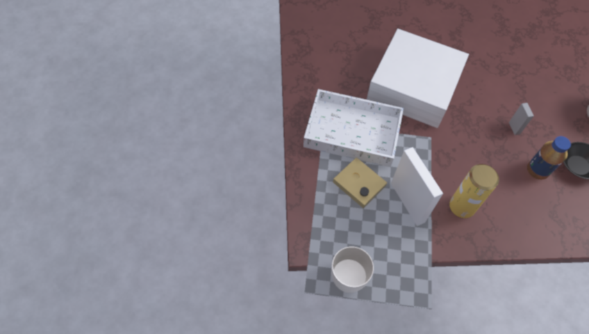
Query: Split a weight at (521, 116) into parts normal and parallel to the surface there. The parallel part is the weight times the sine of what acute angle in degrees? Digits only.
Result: 90
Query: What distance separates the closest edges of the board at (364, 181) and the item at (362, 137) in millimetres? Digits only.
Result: 5
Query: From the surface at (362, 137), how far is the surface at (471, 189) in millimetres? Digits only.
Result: 268
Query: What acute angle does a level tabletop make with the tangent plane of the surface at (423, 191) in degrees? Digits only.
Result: 90
